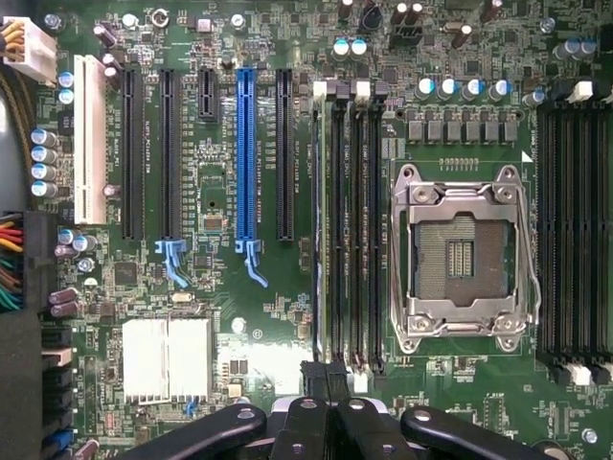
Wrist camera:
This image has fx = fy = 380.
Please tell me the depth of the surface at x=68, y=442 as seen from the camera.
roughly 20.2 cm
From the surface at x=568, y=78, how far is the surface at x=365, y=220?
roughly 14.0 cm
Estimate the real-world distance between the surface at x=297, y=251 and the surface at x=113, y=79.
roughly 13.2 cm
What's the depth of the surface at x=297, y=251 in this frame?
roughly 20.6 cm
